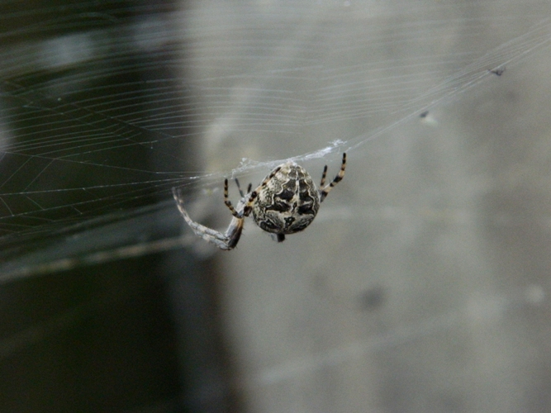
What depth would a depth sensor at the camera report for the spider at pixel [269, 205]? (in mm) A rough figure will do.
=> approximately 66mm
